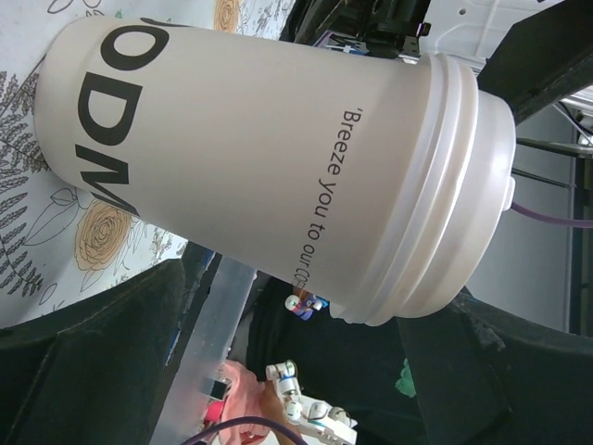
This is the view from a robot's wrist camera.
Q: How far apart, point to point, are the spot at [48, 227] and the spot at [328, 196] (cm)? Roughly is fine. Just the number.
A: 10
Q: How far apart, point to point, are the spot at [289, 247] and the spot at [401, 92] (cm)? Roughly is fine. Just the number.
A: 5
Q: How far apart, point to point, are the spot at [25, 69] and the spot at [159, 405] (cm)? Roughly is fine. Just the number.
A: 33
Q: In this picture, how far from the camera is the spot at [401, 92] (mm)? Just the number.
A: 87
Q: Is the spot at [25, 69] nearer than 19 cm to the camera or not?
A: yep
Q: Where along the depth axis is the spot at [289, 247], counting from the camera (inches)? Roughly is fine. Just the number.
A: 4
